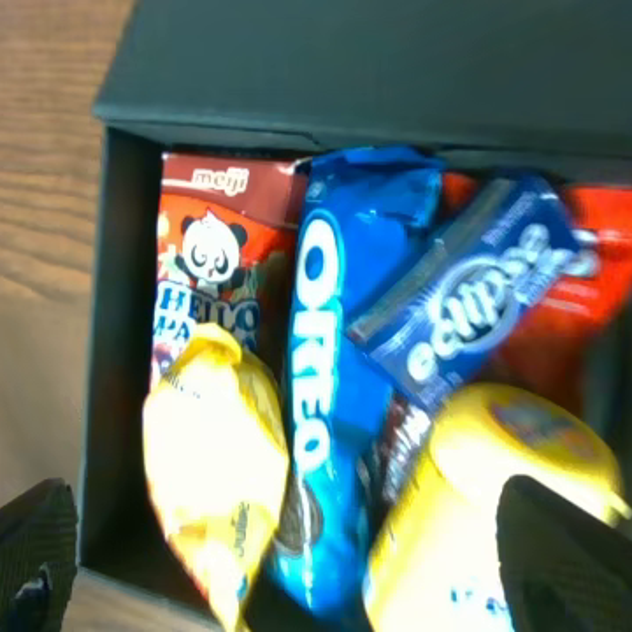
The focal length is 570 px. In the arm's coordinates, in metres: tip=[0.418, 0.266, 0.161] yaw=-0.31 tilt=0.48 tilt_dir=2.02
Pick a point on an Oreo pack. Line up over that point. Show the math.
Oreo pack: at (327, 351)
Going straight down, the gripper lands at: (389, 388)
Offset right in the image ≈ -0.018 m
Offset up in the image ≈ 0.014 m
Image right, in the arm's axes = (cos(yaw), sin(yaw)) = (cos(-0.31), sin(-0.31)) = (0.952, -0.305)
Image up, in the arm's axes = (-sin(yaw), cos(yaw)) = (0.305, 0.952)
Move = offset right · image right + offset up · image up = -0.018 · (0.952, -0.305) + 0.014 · (0.305, 0.952) = (-0.013, 0.019) m
Goal = tip + move = (0.418, 0.266) + (-0.013, 0.019) = (0.405, 0.285) m
Length of the move = √((-0.013)² + 0.019²) = 0.023 m
Lined up before moving (within 0.02 m)? 0.023 ≥ 0.02, so no
